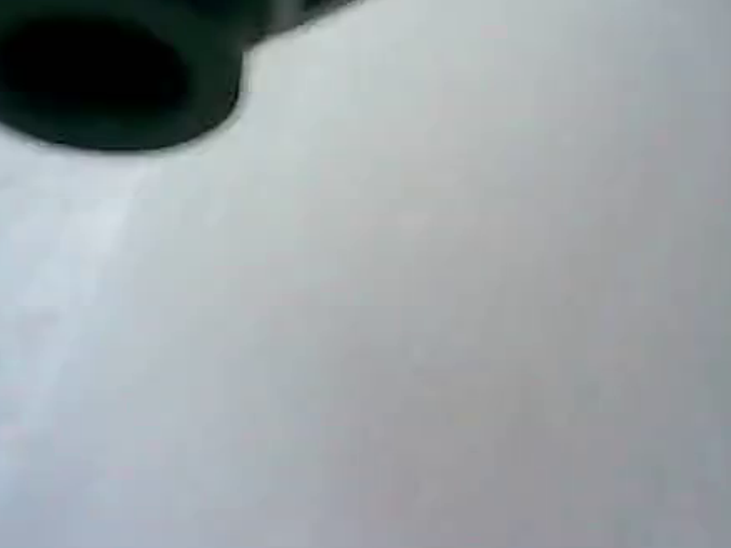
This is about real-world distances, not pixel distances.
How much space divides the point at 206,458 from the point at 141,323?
0.046 m

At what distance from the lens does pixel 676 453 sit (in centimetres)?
24.0

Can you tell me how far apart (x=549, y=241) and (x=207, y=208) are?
11.1cm

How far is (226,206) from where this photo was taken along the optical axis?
0.793 feet

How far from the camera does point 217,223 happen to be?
0.791 ft

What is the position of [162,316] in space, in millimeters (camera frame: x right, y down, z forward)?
(-62, 13, 237)

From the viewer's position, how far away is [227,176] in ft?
0.797

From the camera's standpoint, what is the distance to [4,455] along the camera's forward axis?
0.757 ft

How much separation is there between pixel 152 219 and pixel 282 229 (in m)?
0.040

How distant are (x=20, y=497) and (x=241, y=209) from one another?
0.345 ft

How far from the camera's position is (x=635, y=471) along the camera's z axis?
0.784 ft

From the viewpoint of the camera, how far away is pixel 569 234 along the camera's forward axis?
0.245 metres

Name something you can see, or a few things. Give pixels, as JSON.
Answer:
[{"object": "black sleeve", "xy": [92, 59]}]

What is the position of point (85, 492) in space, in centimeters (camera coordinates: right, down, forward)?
(-8.2, 6.4, 23.1)

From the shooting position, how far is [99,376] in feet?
0.768
